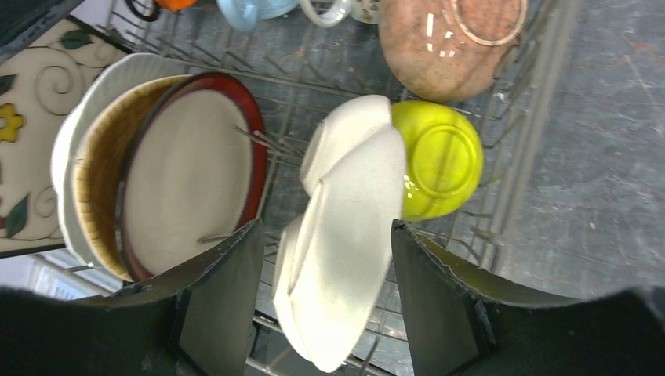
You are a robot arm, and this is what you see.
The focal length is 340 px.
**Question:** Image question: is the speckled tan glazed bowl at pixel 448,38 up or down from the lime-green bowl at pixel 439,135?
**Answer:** up

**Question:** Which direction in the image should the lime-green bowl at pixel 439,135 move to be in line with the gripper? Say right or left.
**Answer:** left

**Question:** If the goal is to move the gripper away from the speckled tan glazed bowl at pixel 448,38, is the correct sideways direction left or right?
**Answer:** left

